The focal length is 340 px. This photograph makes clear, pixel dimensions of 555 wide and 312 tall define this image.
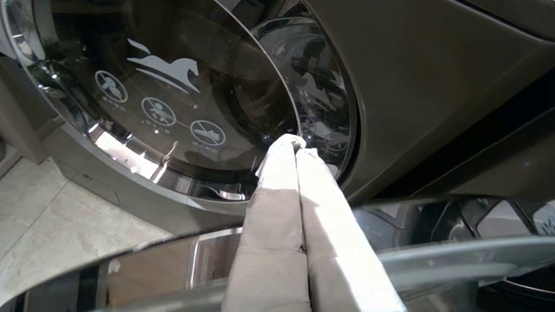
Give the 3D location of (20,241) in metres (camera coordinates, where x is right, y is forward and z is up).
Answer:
(-0.702, 0.878, -0.234)

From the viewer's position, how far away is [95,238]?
0.923 metres

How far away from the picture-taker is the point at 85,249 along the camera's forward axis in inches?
35.59

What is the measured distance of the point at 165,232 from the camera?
96.4 centimetres

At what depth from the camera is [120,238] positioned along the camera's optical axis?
3.076ft

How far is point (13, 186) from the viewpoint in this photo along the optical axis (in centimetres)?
94.2

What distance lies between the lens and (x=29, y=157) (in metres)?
0.961

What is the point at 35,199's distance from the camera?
3.073ft

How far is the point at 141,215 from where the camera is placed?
3.061 ft

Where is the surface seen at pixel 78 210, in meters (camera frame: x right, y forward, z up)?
(-0.578, 0.948, -0.158)

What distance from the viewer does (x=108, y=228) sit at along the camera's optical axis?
0.943 meters
